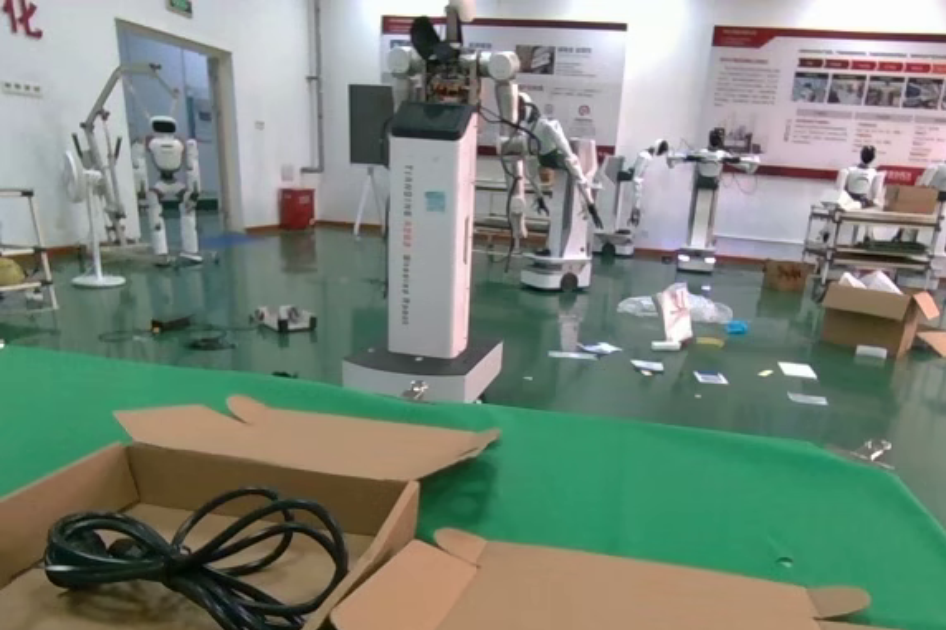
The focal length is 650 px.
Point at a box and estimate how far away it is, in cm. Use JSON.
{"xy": [192, 453], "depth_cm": 51.1}
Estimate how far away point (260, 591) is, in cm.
40.2
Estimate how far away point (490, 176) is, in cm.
579.1
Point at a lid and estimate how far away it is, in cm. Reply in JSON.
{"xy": [315, 442], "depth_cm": 63.9}
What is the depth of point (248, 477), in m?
0.51
